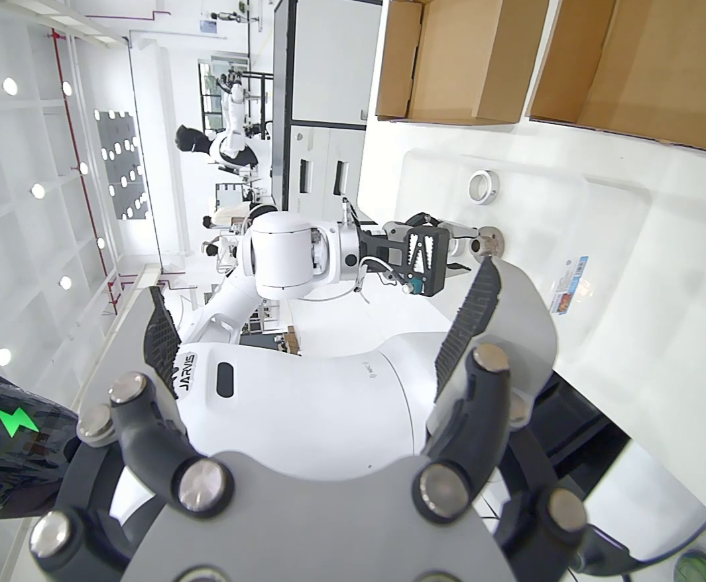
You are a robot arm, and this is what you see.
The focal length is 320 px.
(1) Which is closer to where the photo was taken from, the point at <61, 304> or the point at <345, 187>?
Solution: point at <345, 187>
(2) How far is the point at <276, 239> from where the picture was taken (metres)? Number only.
Solution: 0.36
(3) is the point at <126, 30> nearer to camera compared to the point at <24, 547>
Reply YES or NO.
Solution: NO.
(4) camera to the point at <83, 305> distance pls
Give it in metres. Number only.
Solution: 4.79
(5) i need the depth for the point at <181, 69>
Give it in metres. Number only.
Solution: 4.49
(6) Taking depth into account, what's the distance between the point at <126, 30> and the point at <181, 69> (metres)? Number only.
Solution: 0.90
(7) what's the real distance the point at <345, 187> to the point at <83, 305>
Give it in metres. Number only.
Solution: 5.74
